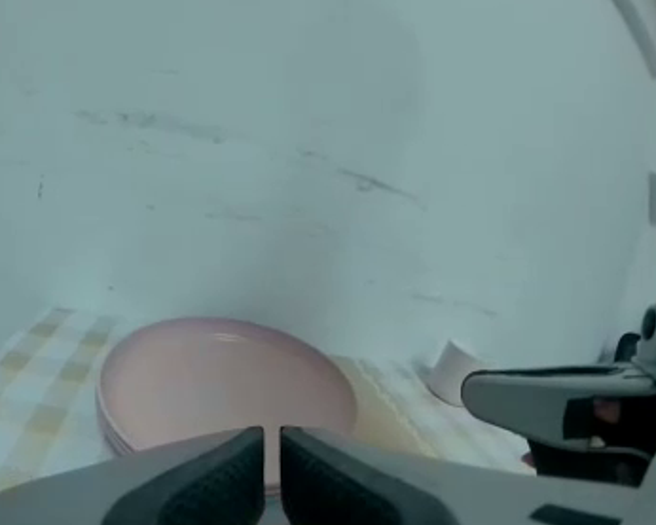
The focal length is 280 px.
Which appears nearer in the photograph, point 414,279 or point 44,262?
point 44,262

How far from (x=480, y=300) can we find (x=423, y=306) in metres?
0.15

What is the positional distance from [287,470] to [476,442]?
386mm

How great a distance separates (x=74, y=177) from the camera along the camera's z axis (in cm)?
27.3

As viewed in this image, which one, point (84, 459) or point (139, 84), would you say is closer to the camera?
point (84, 459)

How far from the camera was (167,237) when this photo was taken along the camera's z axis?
1.107ft

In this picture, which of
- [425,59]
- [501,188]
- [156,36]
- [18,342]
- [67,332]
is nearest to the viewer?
[18,342]

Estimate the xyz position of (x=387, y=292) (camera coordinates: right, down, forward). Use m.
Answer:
(0.101, 0.050, 0.483)

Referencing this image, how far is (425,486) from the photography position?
0.06 metres

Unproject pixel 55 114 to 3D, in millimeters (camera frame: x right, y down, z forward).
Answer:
(-335, -206, 245)

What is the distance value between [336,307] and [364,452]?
1.218ft

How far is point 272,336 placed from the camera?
35.7 cm

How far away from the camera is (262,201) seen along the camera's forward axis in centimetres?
37.6

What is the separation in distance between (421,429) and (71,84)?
647 millimetres

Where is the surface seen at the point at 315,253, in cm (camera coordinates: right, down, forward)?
(-1.8, -1.4, 42.0)

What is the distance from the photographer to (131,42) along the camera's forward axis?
26.4cm

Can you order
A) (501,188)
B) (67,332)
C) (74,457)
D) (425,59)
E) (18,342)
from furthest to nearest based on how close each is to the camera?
(501,188), (425,59), (67,332), (18,342), (74,457)

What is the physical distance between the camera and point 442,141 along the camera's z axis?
18.08 inches

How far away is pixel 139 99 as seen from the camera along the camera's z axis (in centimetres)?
28.7

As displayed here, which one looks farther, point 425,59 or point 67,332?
point 425,59

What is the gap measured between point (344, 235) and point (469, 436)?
13.56 inches

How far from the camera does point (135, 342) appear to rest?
0.25m

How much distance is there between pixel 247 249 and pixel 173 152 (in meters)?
0.16
